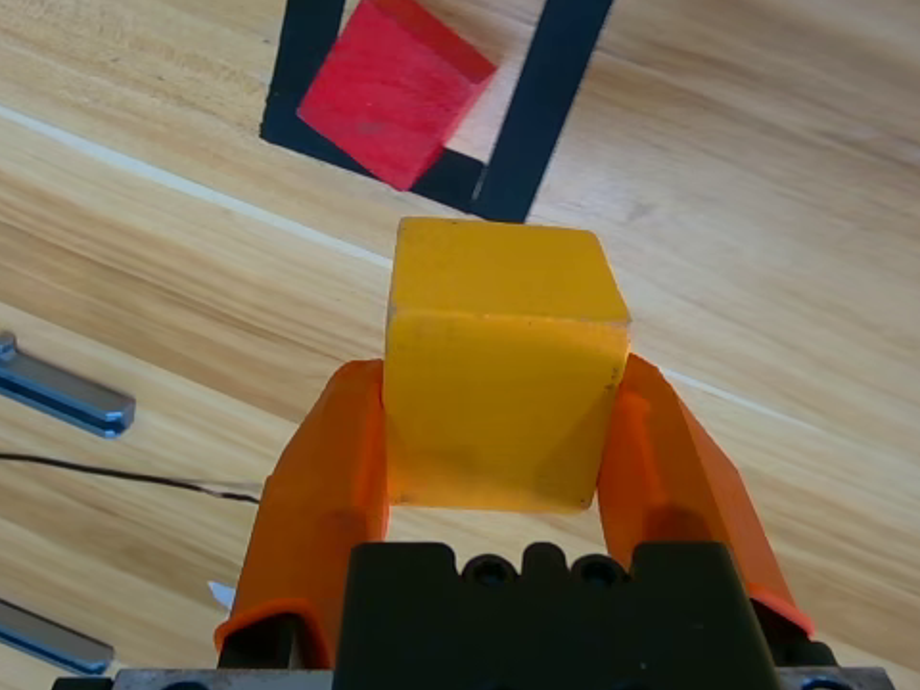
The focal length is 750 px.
### Would a 9 cm slot accommodate the yellow cube at (497, 365) widthwise? Yes or no?
Yes

### closer to camera: the tape square or the yellow cube at (497, 365)?
The yellow cube

### Estimate the distance between the camera and the red cube at (403, 87).
21.3 cm

